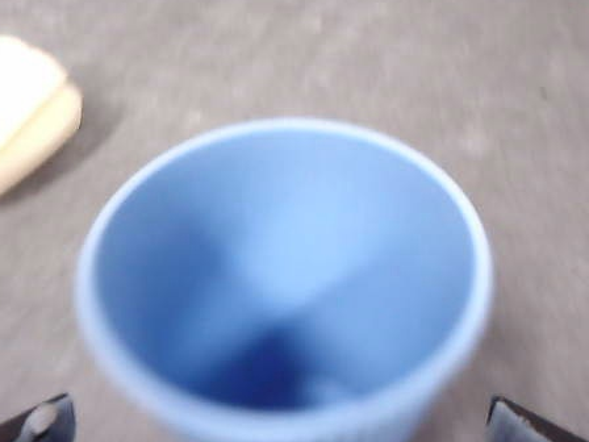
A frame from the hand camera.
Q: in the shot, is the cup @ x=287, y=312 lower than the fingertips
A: No.
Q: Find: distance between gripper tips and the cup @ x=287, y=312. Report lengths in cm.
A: 5.1 cm.
